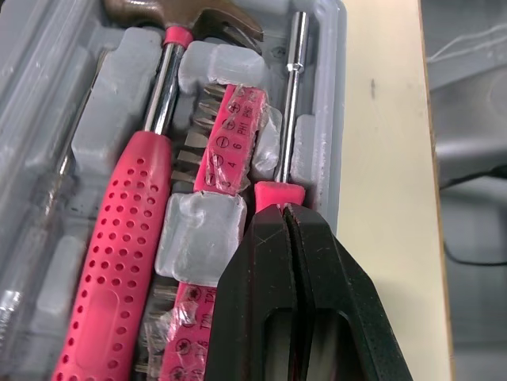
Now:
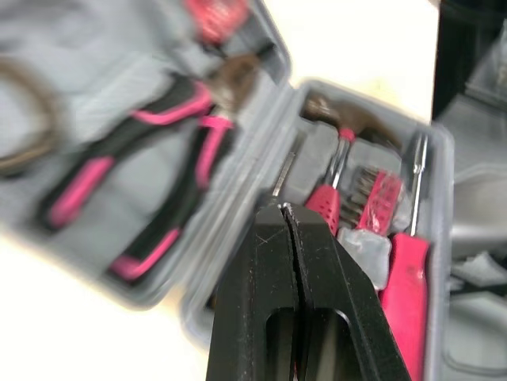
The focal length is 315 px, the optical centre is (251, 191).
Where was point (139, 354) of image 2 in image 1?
out of view
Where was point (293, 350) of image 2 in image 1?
on the gripper
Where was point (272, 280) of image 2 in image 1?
on the gripper
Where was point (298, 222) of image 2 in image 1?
on the gripper
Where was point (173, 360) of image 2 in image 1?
out of view
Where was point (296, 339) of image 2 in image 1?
on the gripper
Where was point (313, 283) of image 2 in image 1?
on the gripper
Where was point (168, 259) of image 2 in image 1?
out of view
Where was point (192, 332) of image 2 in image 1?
out of view
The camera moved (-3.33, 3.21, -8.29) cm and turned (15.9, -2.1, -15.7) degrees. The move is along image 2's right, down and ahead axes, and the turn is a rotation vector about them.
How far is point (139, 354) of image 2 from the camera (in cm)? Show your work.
Match in image 1: out of view, so can't triangulate
Depth ≈ 14.7 cm
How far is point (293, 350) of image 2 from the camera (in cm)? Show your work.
Match in image 1: it moves with the camera, so can't triangulate
Depth ≈ 6.0 cm
